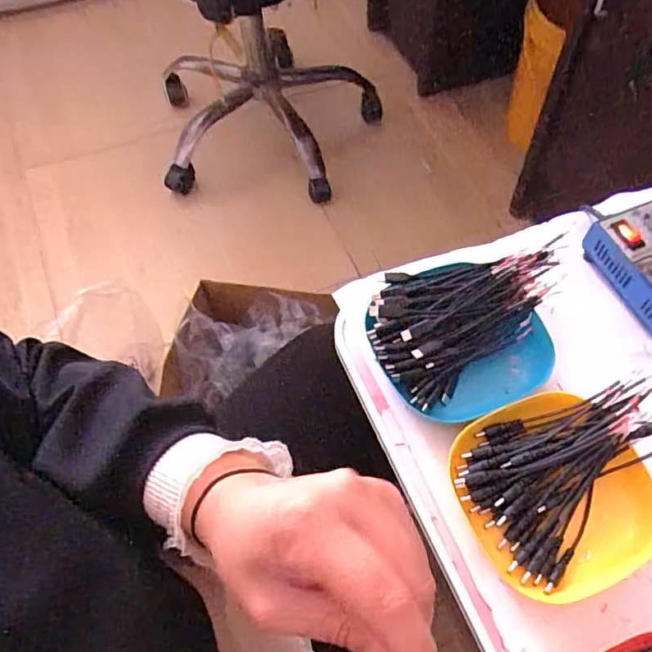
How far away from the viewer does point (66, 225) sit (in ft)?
4.573

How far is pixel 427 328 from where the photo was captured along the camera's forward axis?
0.429 meters

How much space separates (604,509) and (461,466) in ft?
0.366

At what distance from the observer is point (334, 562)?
18.7cm

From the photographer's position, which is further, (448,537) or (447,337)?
(447,337)

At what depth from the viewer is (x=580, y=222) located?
53.3cm

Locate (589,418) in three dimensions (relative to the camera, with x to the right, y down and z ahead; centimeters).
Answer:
(19.9, 7.0, 38.3)

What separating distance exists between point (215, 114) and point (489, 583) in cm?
115.1

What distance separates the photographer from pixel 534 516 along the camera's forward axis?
1.182ft

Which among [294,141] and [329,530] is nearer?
[329,530]

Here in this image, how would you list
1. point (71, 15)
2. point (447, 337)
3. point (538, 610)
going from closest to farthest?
point (538, 610), point (447, 337), point (71, 15)

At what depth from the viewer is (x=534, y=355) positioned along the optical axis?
443 mm

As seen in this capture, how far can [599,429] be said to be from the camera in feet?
1.216

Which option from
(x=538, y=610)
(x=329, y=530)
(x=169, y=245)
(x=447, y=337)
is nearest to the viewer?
(x=329, y=530)

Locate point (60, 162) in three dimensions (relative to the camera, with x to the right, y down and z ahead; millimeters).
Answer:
(-610, -373, 1363)

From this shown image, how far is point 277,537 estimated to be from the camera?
197 mm

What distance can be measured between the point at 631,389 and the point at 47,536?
38.6cm

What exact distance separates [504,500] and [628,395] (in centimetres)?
12.7

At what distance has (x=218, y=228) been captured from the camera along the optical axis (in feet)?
4.387

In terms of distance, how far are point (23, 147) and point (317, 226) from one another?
29.99 inches

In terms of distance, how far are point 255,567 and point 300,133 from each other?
1129 mm

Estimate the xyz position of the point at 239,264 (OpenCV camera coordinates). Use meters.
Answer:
(-0.209, -0.145, 1.375)

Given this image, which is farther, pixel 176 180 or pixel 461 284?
pixel 176 180
